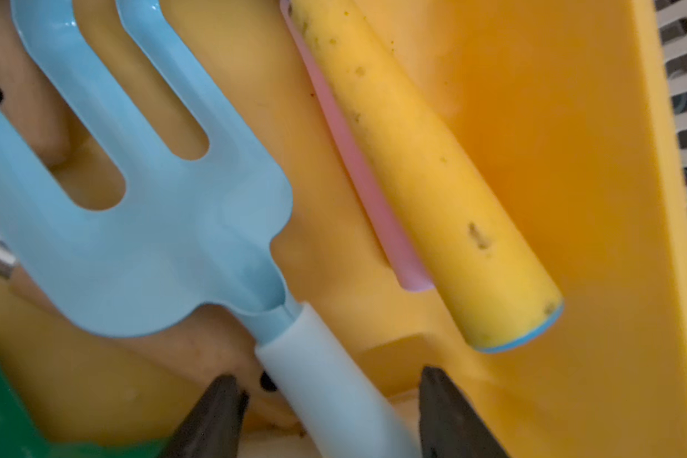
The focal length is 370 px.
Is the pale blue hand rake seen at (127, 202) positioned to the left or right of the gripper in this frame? I'd say left.
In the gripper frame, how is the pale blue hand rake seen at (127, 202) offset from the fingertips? You'd move 4.9 cm left, 4.1 cm up and 1.7 cm forward.
